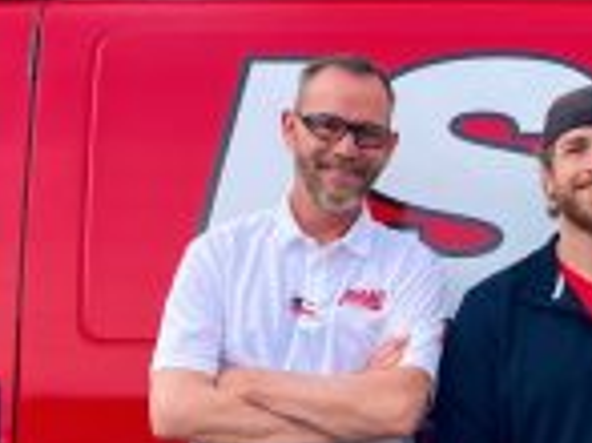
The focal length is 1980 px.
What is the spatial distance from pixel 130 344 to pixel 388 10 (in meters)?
0.81

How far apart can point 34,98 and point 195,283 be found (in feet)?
2.15

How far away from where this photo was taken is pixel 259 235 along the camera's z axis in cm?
346

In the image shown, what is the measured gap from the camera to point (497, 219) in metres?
3.68

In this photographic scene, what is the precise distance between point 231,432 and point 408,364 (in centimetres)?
32

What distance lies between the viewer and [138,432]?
367 centimetres

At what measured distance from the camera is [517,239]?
12.0 ft

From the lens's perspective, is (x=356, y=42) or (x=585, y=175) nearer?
(x=585, y=175)

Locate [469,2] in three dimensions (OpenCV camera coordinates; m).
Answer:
(0.34, -0.43, 3.82)

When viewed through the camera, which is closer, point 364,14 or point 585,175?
point 585,175

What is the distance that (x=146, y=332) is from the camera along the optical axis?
369cm

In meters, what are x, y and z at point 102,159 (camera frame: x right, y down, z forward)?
(-0.36, -0.12, 3.78)

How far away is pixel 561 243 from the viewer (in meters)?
3.36

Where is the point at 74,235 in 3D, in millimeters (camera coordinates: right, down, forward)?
(-409, 27, 3746)

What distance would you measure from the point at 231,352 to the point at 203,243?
19 centimetres

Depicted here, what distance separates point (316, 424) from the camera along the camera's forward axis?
3.30 metres

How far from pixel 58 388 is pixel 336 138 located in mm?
760

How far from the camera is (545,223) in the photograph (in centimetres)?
367

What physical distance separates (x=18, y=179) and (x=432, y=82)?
80 centimetres

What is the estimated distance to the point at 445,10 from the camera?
3.81 metres
